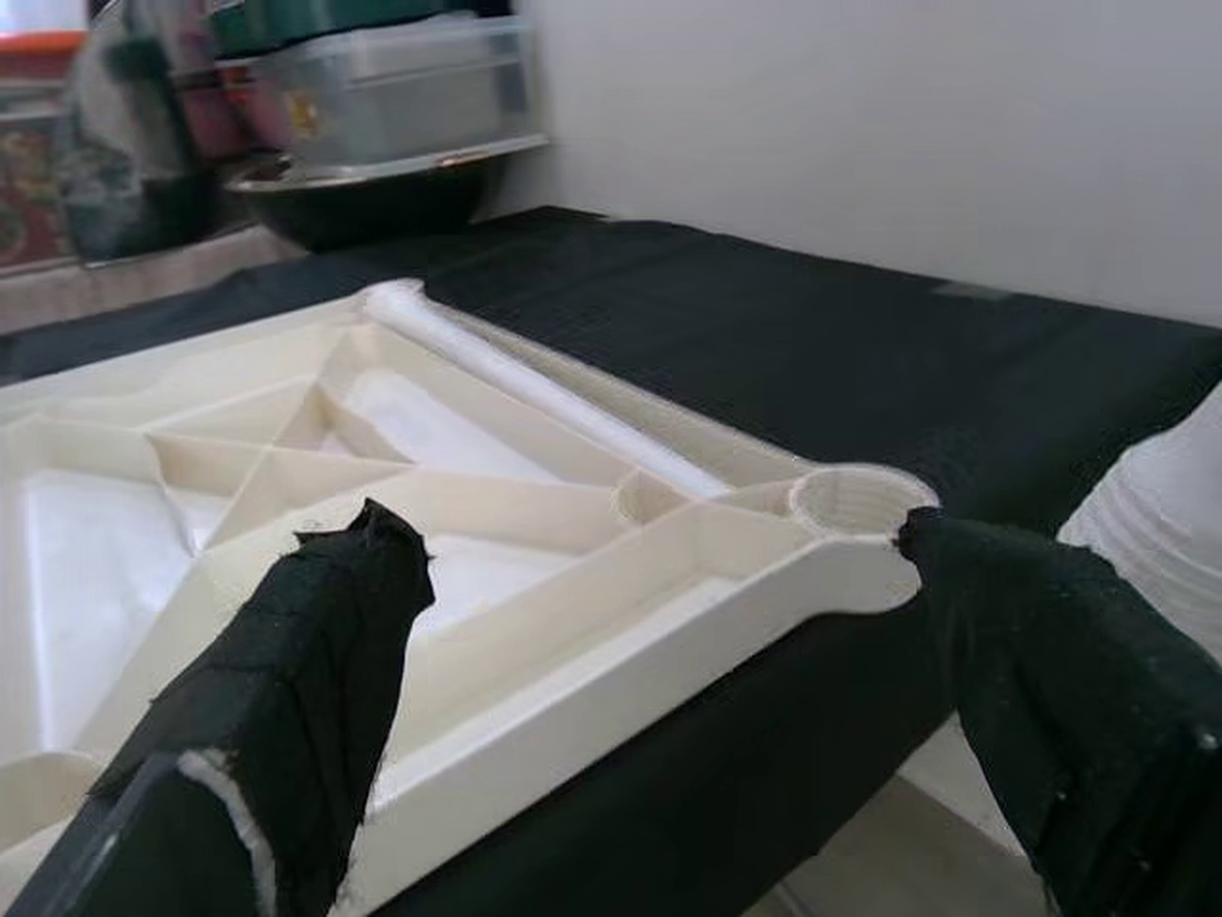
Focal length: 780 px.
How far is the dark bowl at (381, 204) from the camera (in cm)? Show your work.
Physical span ≈ 29.0 cm
Opposite edges: (249, 206), (480, 204)
Apparent span = √((480 - 249)² + (206 - 204)²) = 231 px
Depth = focal length × physical span / apparent span = 780 × 29.0 / 231 = 97.9 cm
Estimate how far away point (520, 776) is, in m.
0.22
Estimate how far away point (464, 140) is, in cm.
97.7
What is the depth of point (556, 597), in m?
0.28
